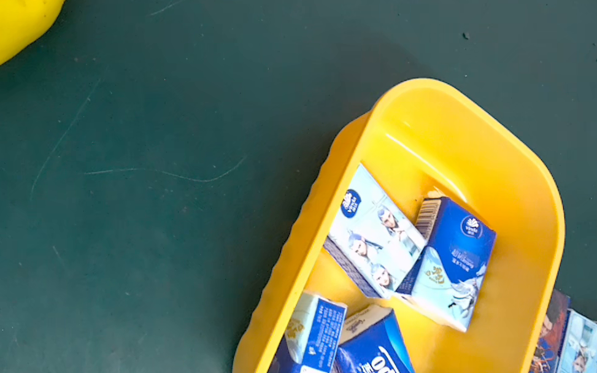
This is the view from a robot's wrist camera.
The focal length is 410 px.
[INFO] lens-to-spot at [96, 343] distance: 22.9 centimetres
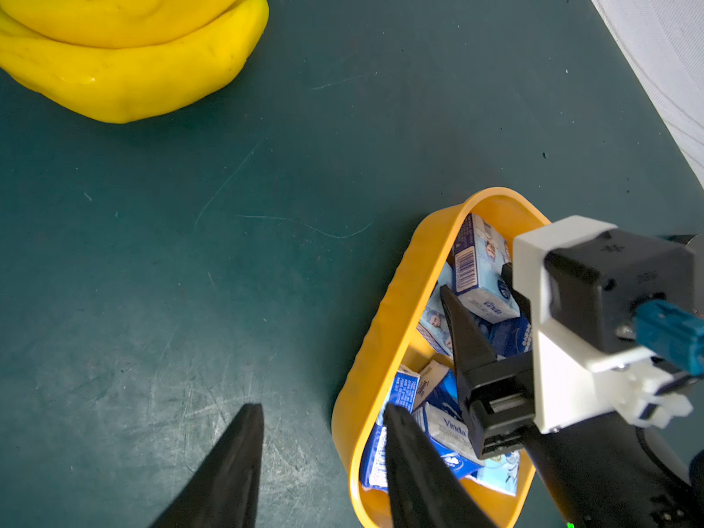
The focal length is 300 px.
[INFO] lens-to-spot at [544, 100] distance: 33.2 centimetres
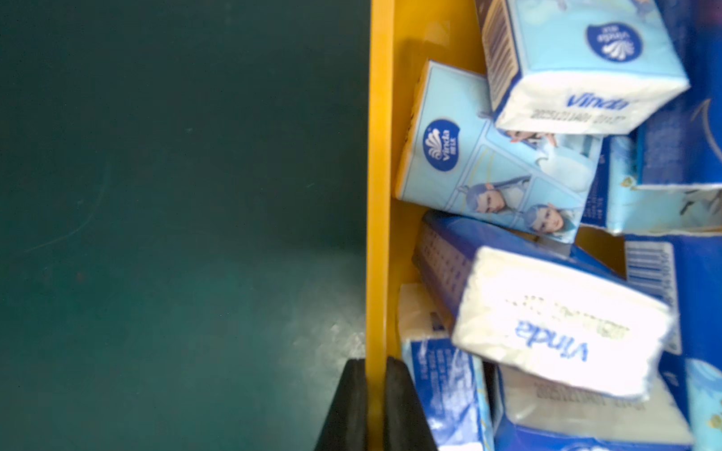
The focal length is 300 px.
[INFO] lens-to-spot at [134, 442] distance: 17.1 centimetres
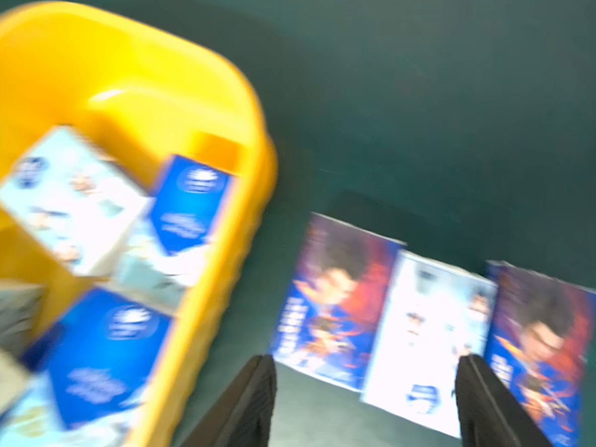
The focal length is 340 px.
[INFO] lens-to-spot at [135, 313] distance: 18.5 centimetres
